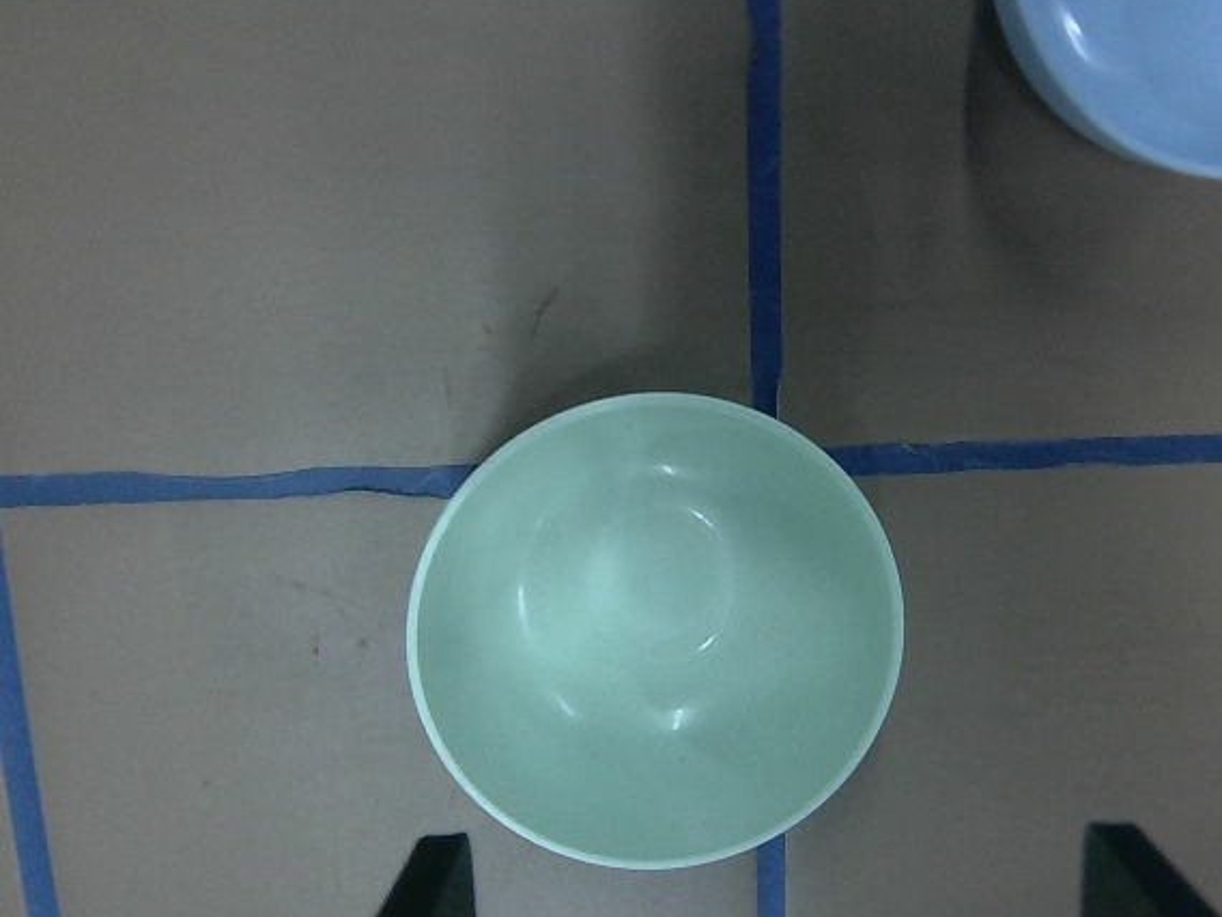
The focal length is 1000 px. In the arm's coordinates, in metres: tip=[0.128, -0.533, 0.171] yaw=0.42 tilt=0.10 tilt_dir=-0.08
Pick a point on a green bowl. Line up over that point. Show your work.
Green bowl: pixel (657, 612)
Where the gripper would land: (691, 591)
Error right in the image ≈ -0.010 m
Error up in the image ≈ -0.006 m
Image right, in the arm's axes = (cos(yaw), sin(yaw)) = (cos(0.42), sin(0.42)) = (0.913, 0.408)
Image up, in the arm's axes = (-sin(yaw), cos(yaw)) = (-0.408, 0.913)
Move = error right × image right + error up × image up = -0.010 × (0.913, 0.408) + (-0.006) × (-0.408, 0.913) = (-0.007, -0.010) m
New position = tip + move = (0.128, -0.533) + (-0.007, -0.010) = (0.121, -0.543) m
Distance to move = √((-0.007)² + (-0.010)²) = 0.012 m
Lined up to begin with (within 0.02 m)? 0.012 < 0.02, so yes
